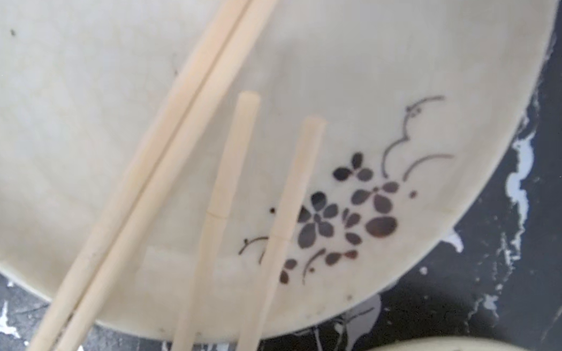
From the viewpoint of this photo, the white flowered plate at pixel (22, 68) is 8.2 cm away.
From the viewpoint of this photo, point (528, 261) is 12.9 cm away.
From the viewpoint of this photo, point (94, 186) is 8.7 cm away.
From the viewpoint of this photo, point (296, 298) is 9.5 cm away.
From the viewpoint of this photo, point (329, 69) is 10.0 cm away.
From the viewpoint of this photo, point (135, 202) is 8.9 cm away.
